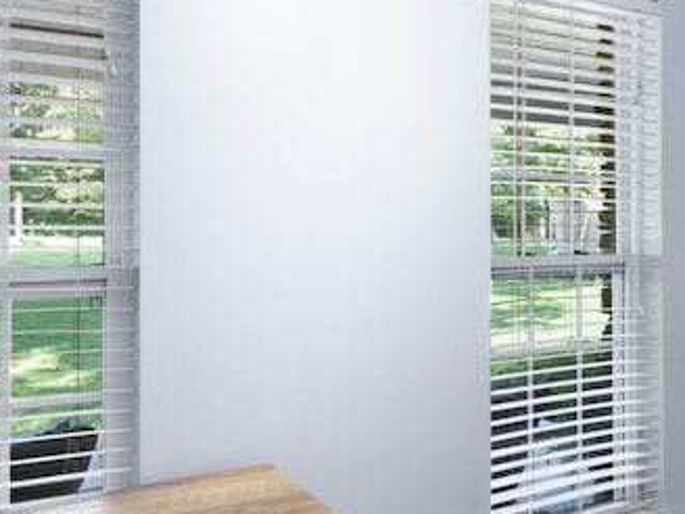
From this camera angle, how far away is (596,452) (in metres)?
2.58

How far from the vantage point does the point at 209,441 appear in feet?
5.34

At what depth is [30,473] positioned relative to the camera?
1.53 metres

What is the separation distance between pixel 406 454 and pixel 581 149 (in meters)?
1.25

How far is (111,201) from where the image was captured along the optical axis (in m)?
1.58

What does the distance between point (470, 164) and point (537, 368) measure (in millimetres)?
765

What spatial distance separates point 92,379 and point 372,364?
0.78 metres

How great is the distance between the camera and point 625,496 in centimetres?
262

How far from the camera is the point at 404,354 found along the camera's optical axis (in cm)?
198

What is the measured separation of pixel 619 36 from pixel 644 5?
0.15 meters

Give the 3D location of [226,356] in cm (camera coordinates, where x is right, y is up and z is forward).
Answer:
(-30, -25, 166)

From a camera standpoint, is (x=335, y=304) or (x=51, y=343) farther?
(x=335, y=304)

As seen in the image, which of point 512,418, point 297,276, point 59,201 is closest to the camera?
point 59,201

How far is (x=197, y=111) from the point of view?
161 centimetres

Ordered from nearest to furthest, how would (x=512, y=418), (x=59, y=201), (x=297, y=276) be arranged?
(x=59, y=201) < (x=297, y=276) < (x=512, y=418)

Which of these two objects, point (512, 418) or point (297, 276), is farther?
point (512, 418)

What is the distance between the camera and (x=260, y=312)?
5.61 ft

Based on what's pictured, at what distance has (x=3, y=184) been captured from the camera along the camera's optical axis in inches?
55.4

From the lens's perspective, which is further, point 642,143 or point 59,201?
point 642,143

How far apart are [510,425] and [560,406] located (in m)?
0.25

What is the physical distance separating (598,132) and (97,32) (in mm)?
1764

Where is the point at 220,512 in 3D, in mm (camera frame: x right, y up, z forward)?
(-259, -539, 1365)

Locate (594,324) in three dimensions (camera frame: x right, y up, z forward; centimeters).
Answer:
(87, -24, 254)
